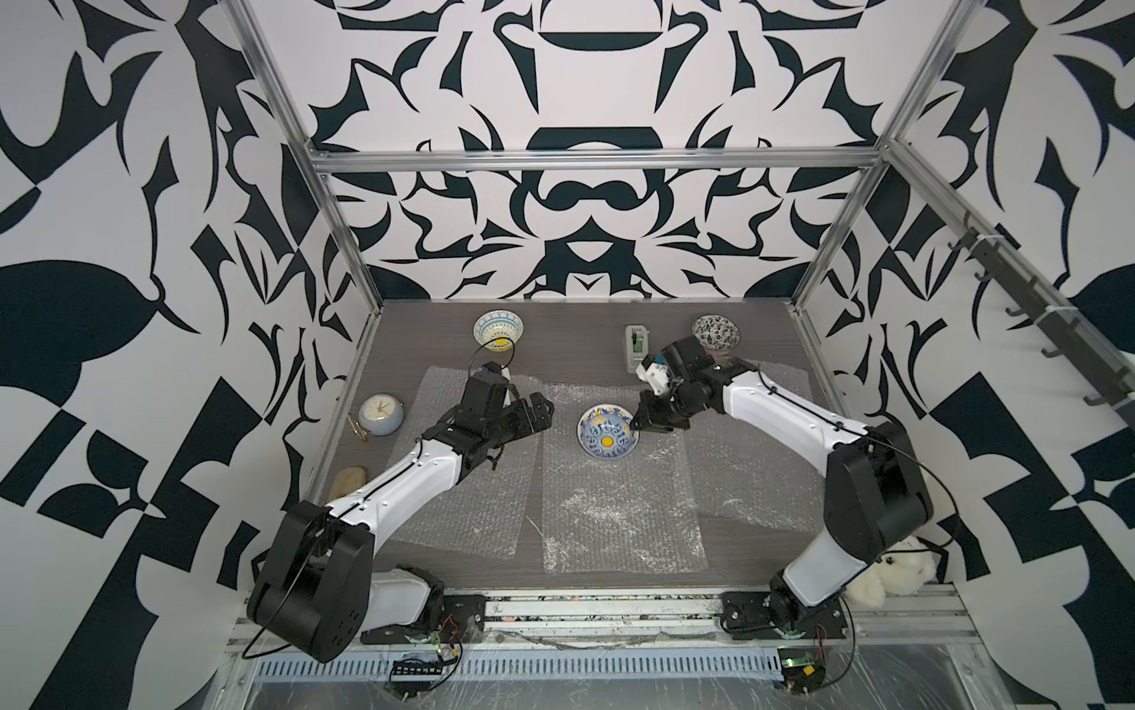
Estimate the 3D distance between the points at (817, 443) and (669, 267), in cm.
76.0
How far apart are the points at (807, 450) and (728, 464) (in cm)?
42.4
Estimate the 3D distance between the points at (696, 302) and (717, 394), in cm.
65.3
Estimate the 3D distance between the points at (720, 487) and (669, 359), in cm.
32.3
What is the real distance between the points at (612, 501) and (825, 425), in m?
0.46
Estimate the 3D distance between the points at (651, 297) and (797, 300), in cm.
40.4
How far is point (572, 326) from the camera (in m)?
1.10
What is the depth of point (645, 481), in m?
0.90
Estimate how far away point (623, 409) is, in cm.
88.7
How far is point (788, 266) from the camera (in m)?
1.20
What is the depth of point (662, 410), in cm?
78.2
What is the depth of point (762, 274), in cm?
121.1
